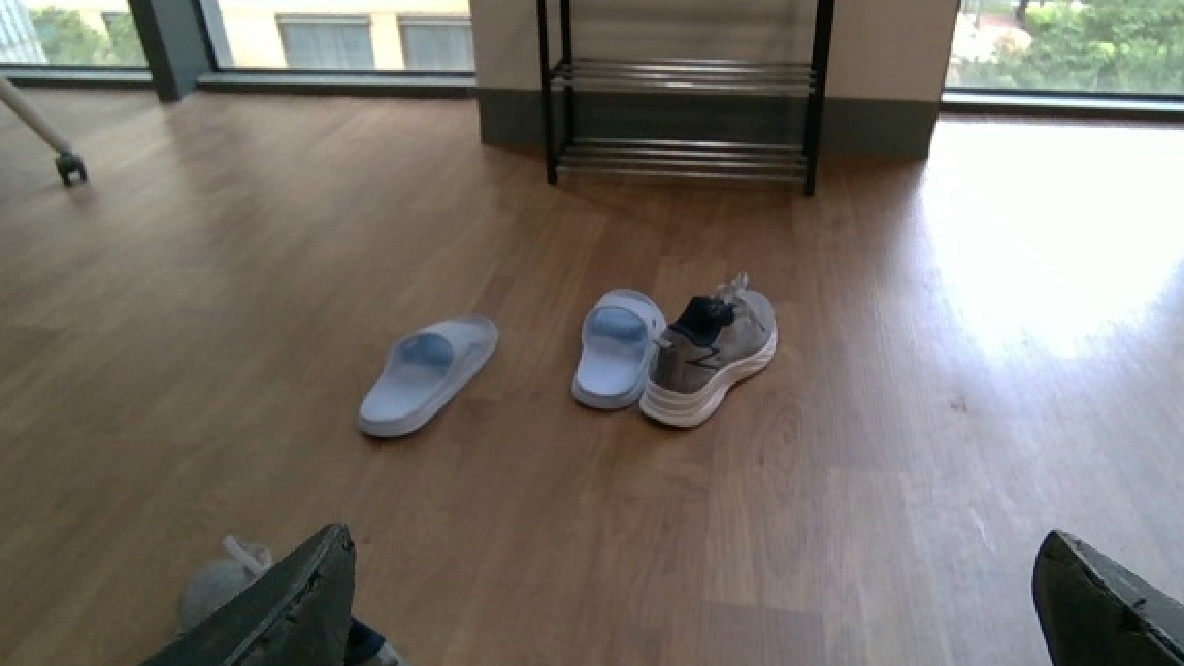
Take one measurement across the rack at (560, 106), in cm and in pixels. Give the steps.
Real span: about 56.0 cm
Edge pixels: (539, 29), (830, 29)
Apparent span = 830 - 539 = 291 px
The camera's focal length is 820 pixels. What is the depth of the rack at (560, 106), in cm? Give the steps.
Distance from the camera = focal length * real span / apparent span = 820 * 56.0 / 291 = 157.8 cm
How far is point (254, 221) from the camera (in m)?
1.457
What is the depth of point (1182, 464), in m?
0.886
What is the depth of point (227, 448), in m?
0.918
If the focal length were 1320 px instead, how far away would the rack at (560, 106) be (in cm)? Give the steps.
Distance from the camera = focal length * real span / apparent span = 1320 * 56.0 / 291 = 254.0 cm
